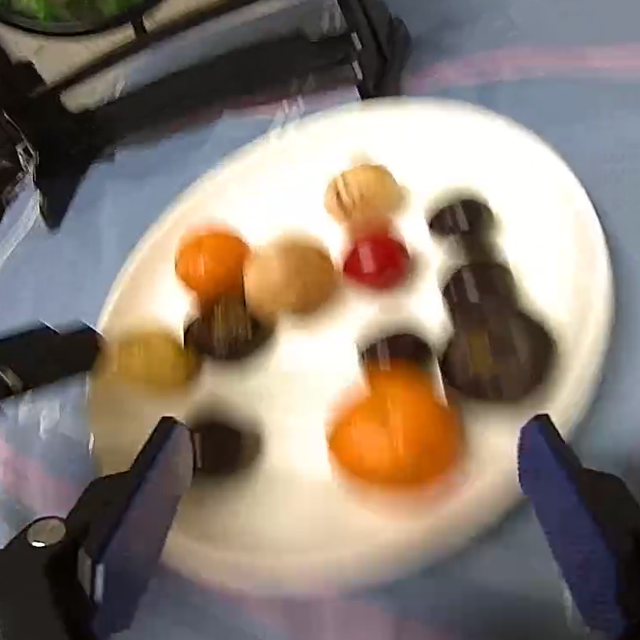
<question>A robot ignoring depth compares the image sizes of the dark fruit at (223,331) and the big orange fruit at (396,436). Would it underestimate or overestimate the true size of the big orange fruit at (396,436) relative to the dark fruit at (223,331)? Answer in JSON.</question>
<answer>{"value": "overestimate"}</answer>
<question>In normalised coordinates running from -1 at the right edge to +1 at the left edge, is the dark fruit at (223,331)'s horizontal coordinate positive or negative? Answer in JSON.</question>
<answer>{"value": "positive"}</answer>
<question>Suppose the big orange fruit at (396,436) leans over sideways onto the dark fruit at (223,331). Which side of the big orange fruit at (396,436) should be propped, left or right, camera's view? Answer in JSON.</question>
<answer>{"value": "left"}</answer>
